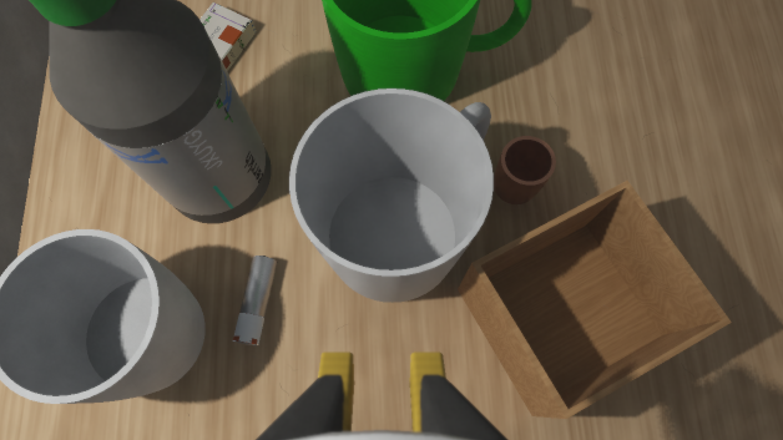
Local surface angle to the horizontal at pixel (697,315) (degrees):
90
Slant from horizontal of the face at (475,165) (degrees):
87
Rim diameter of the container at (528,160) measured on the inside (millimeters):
26
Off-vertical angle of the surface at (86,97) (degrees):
33
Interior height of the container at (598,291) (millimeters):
56
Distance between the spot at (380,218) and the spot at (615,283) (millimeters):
141
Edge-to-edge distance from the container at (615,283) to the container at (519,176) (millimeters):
25
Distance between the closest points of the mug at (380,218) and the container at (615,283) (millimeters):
6
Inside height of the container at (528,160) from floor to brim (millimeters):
30
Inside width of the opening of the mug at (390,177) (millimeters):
85
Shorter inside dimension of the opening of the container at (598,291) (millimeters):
75
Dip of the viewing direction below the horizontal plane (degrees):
70
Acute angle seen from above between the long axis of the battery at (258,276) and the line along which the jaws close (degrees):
81
